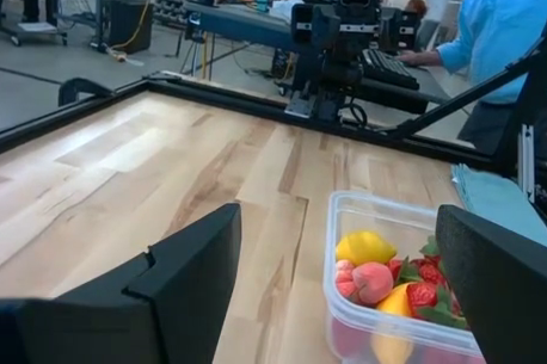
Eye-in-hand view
**Question:** Determine the left-right offset of the lemon at column 364, row 248 from the fingertips.
**Answer:** 4 cm to the right.

**Question:** How far to the side of the end effector does the red strawberry at column 419, row 291 lie?
**Answer:** 8 cm to the right.

**Question:** Vertical offset of the red strawberry at column 419, row 291 w.r.t. gripper axis, end-effector frame.
**Answer:** 14 cm down.

**Question:** how far is the lemon at column 364, row 248 in front of gripper along the direction its pointing
**Answer:** About 19 cm.

